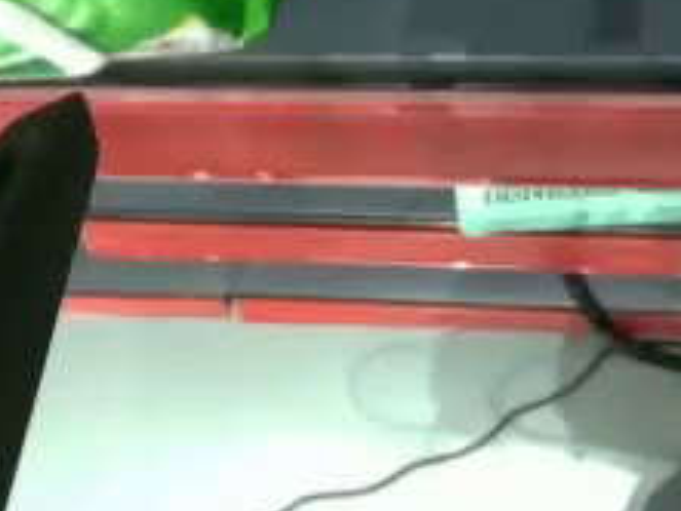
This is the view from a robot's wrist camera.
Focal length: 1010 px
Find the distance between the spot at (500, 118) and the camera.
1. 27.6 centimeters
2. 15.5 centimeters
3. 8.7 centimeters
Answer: 1.
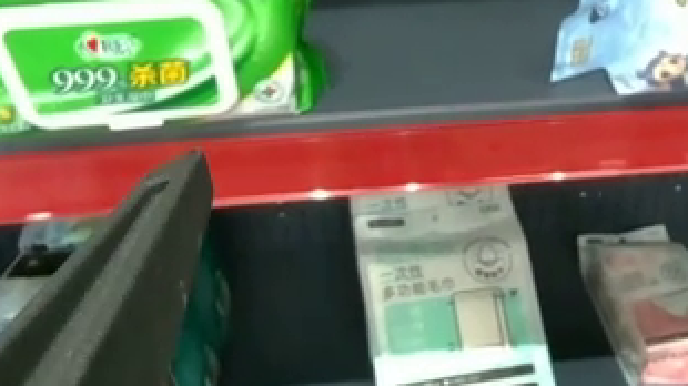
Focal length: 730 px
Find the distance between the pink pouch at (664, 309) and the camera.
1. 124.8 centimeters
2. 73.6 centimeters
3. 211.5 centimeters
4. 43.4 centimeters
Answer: 2.
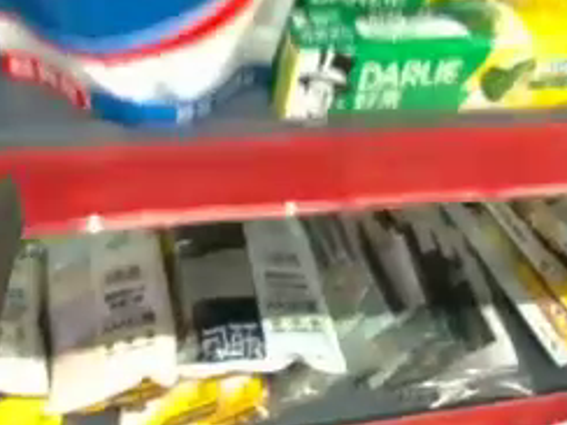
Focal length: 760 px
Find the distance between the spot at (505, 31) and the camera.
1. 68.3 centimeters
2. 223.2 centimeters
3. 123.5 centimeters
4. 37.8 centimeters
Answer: 4.
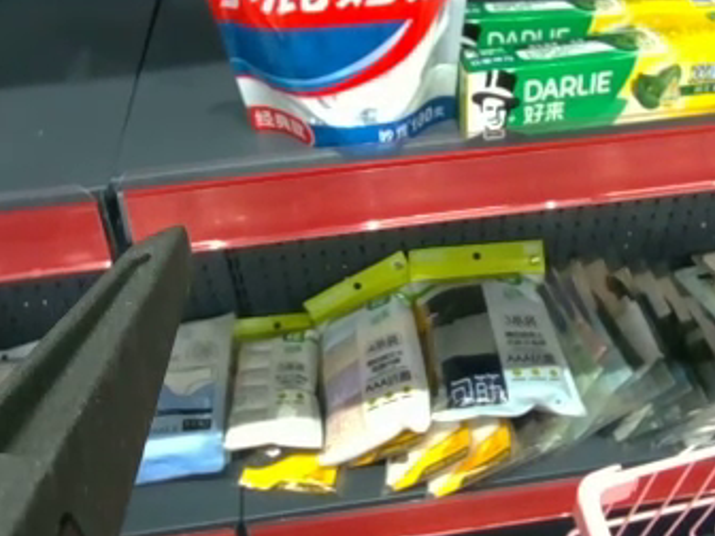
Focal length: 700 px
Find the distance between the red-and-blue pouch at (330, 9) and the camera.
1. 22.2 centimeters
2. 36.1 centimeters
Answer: 2.
